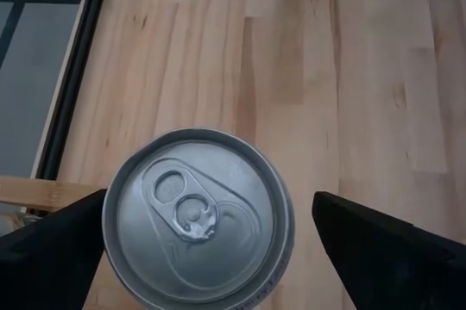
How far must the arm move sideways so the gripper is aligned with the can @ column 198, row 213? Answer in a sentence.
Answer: The lateral move that lines the hand up with the can @ column 198, row 213 is 9 millimeters to the left.
